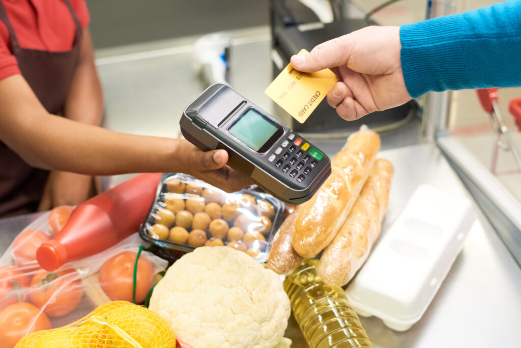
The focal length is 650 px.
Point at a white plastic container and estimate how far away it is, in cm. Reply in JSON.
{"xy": [412, 258], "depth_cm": 90.5}
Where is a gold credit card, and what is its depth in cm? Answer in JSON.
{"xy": [300, 90], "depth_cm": 78.0}
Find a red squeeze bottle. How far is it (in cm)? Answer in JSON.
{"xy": [100, 221], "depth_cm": 90.8}
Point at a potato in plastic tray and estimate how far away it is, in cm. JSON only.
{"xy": [209, 218], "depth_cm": 92.2}
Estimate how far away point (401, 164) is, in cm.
113.1
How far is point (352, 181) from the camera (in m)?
0.931
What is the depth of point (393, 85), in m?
0.874
